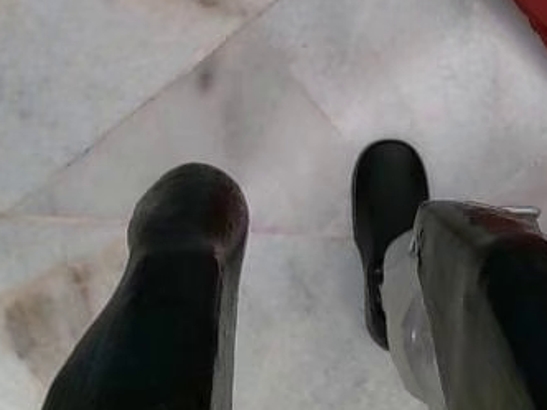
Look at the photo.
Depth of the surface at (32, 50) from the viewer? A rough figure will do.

roughly 25 in

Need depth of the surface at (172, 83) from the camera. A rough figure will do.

roughly 25 in

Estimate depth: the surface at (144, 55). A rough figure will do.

roughly 25 in

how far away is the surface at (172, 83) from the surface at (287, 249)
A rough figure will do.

roughly 8 in

